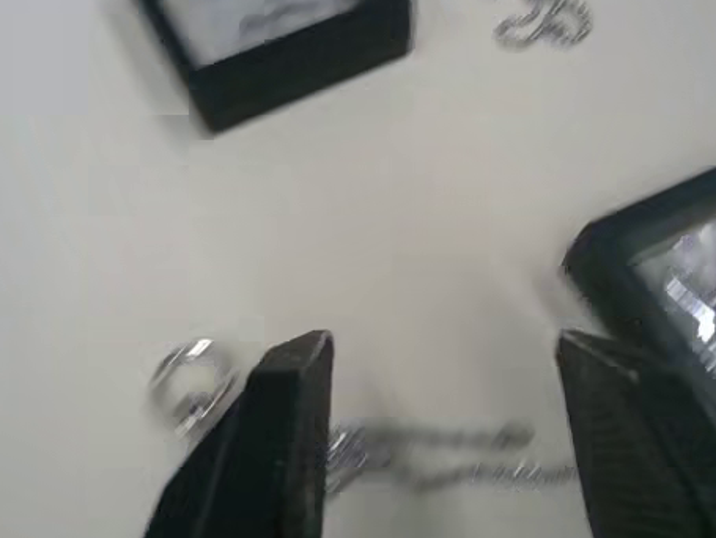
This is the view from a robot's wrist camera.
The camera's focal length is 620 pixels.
Prompt: Is the spot at (315, 519) nearer the camera than the spot at (524, 301), or is it the reverse?
Response: the spot at (315, 519)

Prompt: Is the spot at (526, 274) nearer the camera than the spot at (652, 316), or is it the reverse?
Response: the spot at (652, 316)

Prompt: what is distance between the spot at (315, 519) and the spot at (696, 302)
Answer in cm. Round it.
Response: 11 cm

Prompt: What's the straight distance from the spot at (472, 301) over to the spot at (652, 316)? Answer in cm. Round it.
Response: 4 cm

Prompt: The spot at (696, 302) — depth? Answer in cm. Round it.
Response: 14 cm

